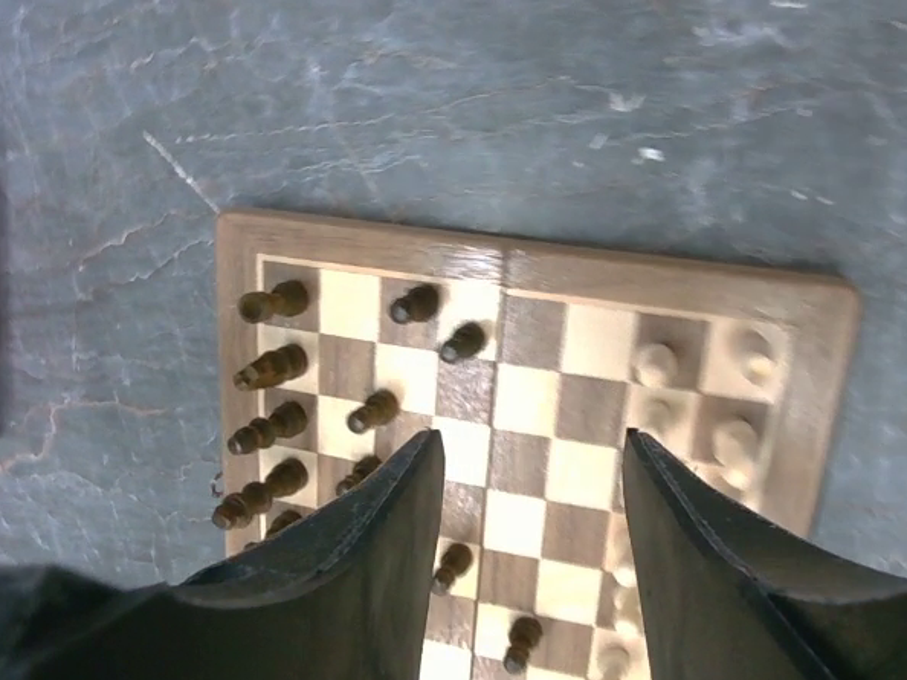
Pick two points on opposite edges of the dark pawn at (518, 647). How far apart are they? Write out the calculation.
Actual size ~ 2.7 cm
Edge pixels: (507, 670), (533, 618)
Size in the image = sqrt((533 - 507)**2 + (670 - 618)**2) = 58 px
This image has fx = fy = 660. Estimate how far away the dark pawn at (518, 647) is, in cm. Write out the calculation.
Distance from the camera = focal length * actual size / size in the image = 660 * 2.7 / 58 = 30.7 cm
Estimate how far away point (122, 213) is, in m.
0.346
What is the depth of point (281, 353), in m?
0.300
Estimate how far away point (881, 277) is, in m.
0.275
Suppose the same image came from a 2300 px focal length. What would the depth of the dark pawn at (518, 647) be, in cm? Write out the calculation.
Distance from the camera = focal length * actual size / size in the image = 2300 * 2.7 / 58 = 107.1 cm
